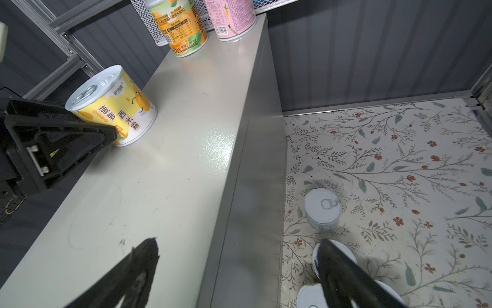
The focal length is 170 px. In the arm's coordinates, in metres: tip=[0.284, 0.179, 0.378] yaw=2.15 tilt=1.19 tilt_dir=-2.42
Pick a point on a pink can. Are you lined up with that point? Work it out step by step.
Pink can: pixel (233, 17)
Spot straight below the gripper: (295, 290)
Offset right in the image ≈ 0.006 m (measured parallel to the ground, though from here the point appears left of the landing spot)
Offset up in the image ≈ 0.298 m
Image right, in the arm's axes = (cos(yaw), sin(yaw)) = (cos(2.15), sin(2.15)) = (-0.547, 0.837)
Image up, in the arm's axes = (-sin(yaw), cos(yaw)) = (-0.837, -0.547)
Move = offset right × image right + offset up × image up = 0.006 × (-0.547, 0.837) + 0.298 × (-0.837, -0.547) = (-0.253, -0.158) m
New position = tip + move = (0.284, 0.179) + (-0.253, -0.158) = (0.031, 0.021) m
Distance to move = √((-0.253)² + (-0.158)²) = 0.298 m
Lined up (within 0.02 m)? 0.298 ≥ 0.02, so no
